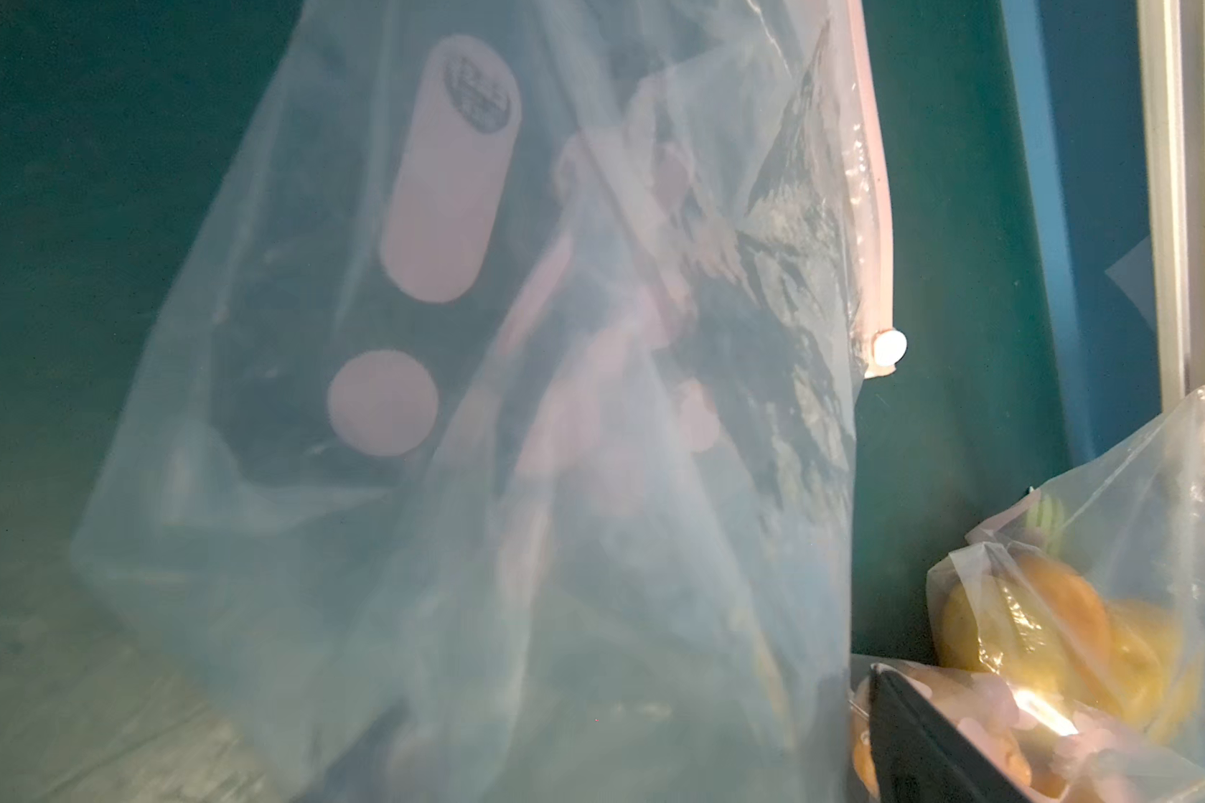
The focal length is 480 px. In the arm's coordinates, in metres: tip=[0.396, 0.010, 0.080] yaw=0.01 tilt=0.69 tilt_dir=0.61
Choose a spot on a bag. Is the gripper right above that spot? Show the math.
Bag: at (1086, 600)
Where the gripper would land: (544, 557)
Offset right in the picture ≈ 0.272 m
Offset up in the picture ≈ -0.065 m
Picture right, in the arm's axes = (cos(yaw), sin(yaw)) = (cos(0.01), sin(0.01)) = (1.000, 0.010)
Picture up, in the arm's axes = (-sin(yaw), cos(yaw)) = (-0.010, 1.000)
Move = offset right × picture right + offset up × picture up = 0.272 × (1.000, 0.010) + (-0.065) × (-0.010, 1.000) = (0.273, -0.062) m
Goal = tip + move = (0.396, 0.010) + (0.273, -0.062) = (0.669, -0.052) m
Length of the move = √(0.273² + (-0.062)²) = 0.280 m
Lined up (within 0.02 m)? 0.280 ≥ 0.02, so no
